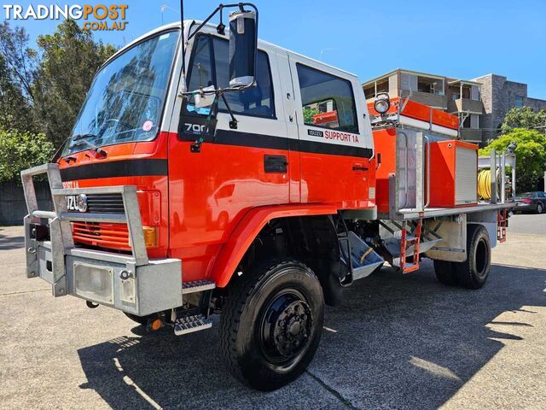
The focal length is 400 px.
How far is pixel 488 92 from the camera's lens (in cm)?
4038

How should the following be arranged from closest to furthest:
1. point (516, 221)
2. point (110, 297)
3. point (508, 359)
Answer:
point (110, 297)
point (508, 359)
point (516, 221)

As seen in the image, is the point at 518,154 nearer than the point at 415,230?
No

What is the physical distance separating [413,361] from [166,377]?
2183mm

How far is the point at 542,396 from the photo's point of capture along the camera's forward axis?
305cm

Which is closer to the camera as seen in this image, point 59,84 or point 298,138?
point 298,138

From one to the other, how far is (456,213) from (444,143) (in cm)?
107

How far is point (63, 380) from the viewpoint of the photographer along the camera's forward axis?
3344mm

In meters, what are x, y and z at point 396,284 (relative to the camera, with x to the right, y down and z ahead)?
(2.03, 1.31, 6.59)

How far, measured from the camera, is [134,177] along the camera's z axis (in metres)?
2.60

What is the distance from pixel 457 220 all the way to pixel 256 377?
14.0 ft

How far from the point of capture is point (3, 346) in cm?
410

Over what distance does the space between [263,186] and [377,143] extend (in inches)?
105

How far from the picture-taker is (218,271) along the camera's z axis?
2867 millimetres

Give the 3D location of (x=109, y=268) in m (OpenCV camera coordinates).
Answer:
(-1.03, 0.40, 2.53)

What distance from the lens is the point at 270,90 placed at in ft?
10.9

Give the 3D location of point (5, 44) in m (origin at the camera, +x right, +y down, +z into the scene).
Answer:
(-17.76, -10.62, 26.62)

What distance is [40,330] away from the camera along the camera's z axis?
455 centimetres

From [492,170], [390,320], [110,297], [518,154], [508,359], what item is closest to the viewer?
[110,297]

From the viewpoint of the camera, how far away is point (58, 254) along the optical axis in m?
2.88

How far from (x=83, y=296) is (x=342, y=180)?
96.7 inches

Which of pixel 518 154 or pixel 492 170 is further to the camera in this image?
pixel 518 154

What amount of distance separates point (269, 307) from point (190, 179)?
116 cm
